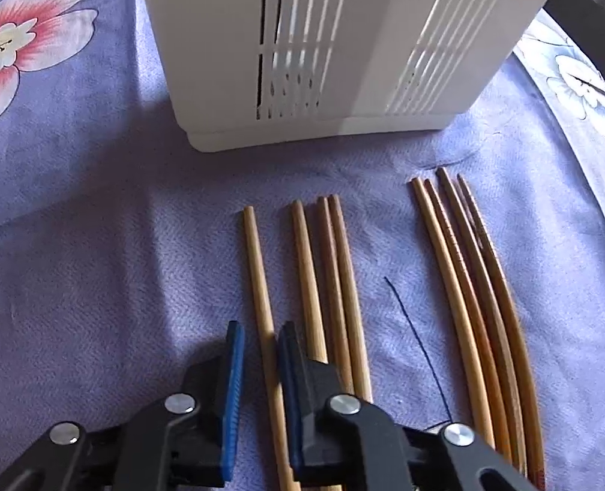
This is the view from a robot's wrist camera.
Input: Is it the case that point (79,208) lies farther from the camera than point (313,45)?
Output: yep
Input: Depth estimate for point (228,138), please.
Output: Roughly 14.3 cm.
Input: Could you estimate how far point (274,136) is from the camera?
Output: About 14.9 cm from the camera.
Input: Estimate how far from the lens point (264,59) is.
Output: 10.4 cm, roughly.
